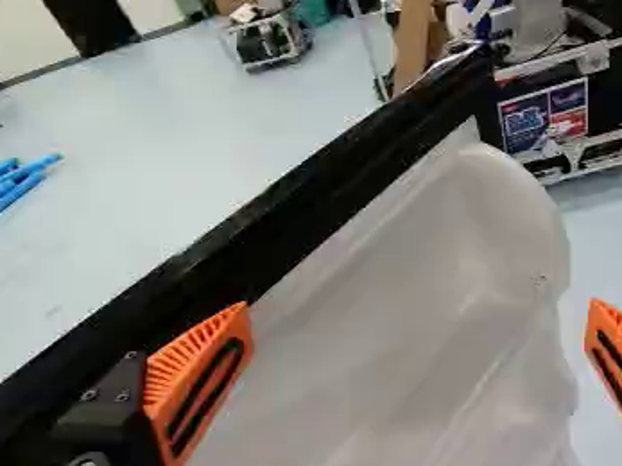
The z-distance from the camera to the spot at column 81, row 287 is 199.9 centimeters.
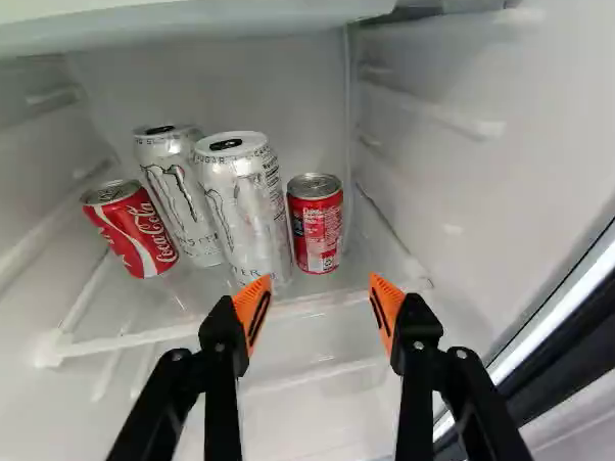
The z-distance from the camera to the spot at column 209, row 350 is 11.8 centimeters.
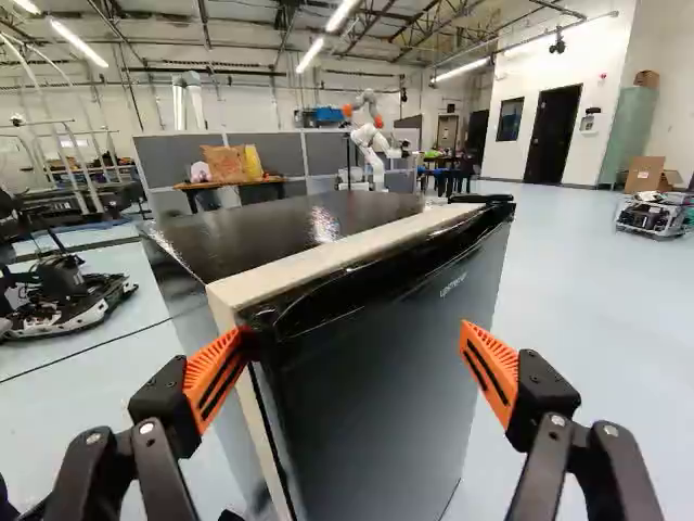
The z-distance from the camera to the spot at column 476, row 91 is 706.3 centimeters.
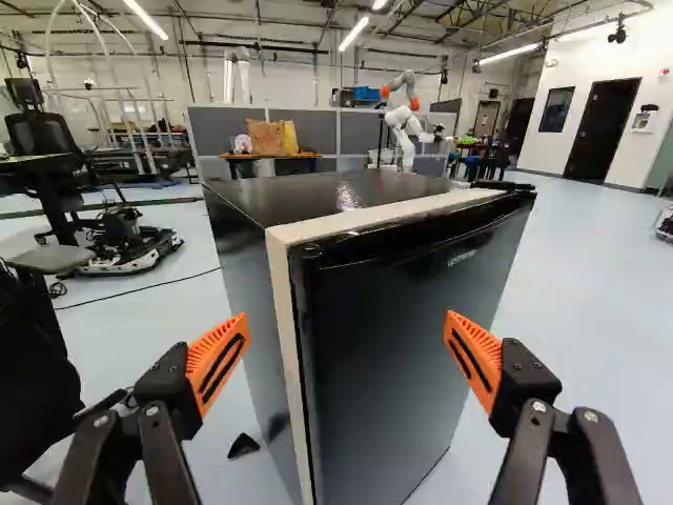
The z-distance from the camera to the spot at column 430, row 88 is 659.4 centimeters.
